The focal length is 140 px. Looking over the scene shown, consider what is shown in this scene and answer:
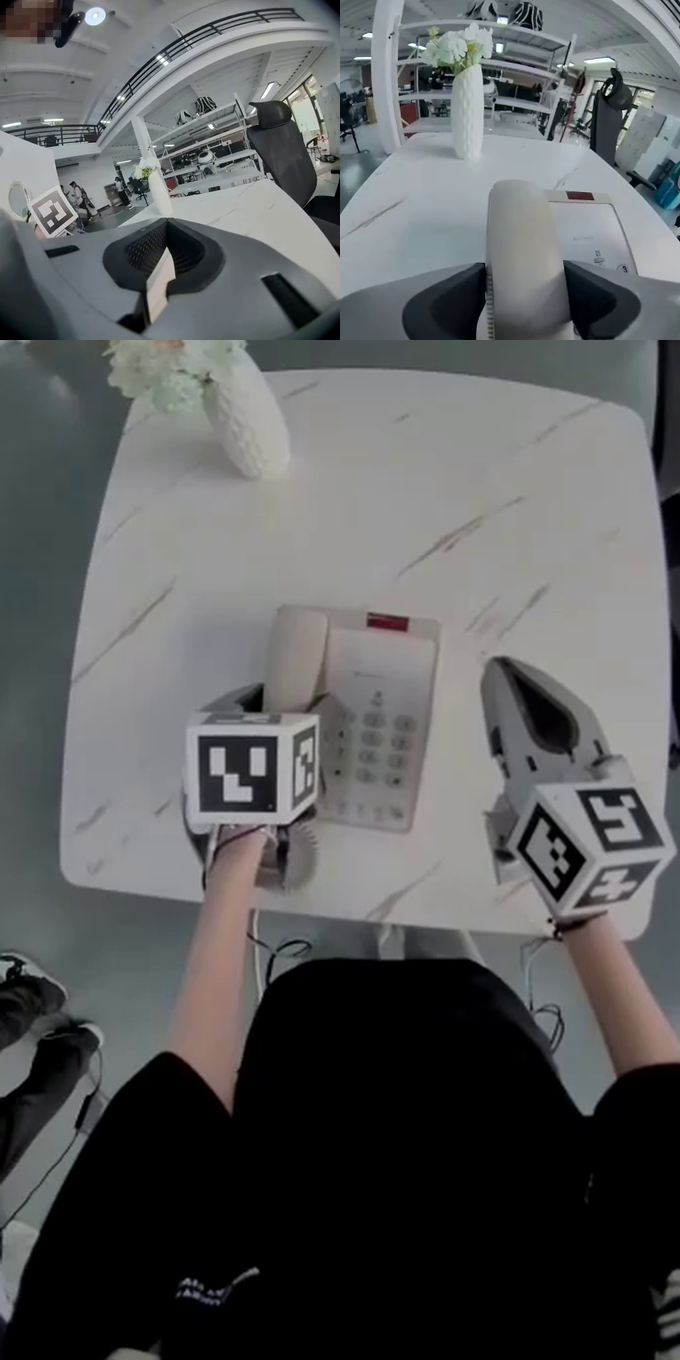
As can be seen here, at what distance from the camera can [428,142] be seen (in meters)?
0.392

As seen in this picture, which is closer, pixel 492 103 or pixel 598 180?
pixel 598 180

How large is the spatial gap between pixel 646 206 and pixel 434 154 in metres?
0.577

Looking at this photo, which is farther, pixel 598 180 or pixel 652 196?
pixel 652 196

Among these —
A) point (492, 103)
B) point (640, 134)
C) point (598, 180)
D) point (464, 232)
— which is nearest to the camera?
point (464, 232)

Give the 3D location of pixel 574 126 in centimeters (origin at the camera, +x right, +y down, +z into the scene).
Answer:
(245.9, -175.4, 499.2)

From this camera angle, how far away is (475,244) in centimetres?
15.9

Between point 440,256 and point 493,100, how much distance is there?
5.281ft

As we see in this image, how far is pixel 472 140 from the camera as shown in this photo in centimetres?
30.3

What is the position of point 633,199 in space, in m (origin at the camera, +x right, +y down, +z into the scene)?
(0.332, 0.070, 0.284)

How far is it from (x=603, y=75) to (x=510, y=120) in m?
4.133

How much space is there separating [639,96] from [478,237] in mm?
5347

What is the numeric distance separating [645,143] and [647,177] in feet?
2.824

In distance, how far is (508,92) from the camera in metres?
2.192

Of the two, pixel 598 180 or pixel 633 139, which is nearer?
pixel 598 180

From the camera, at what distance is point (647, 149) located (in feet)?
7.821

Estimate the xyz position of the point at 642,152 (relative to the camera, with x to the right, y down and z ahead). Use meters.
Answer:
(3.145, -0.560, 2.534)

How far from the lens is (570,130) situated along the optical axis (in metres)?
5.085

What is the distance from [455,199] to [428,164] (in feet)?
0.447

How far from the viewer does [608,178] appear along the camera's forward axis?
35.6cm

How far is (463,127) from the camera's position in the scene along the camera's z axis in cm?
28.3

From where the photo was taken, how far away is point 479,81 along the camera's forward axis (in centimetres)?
25.9

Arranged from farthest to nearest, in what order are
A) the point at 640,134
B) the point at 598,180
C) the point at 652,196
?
the point at 640,134 > the point at 652,196 > the point at 598,180
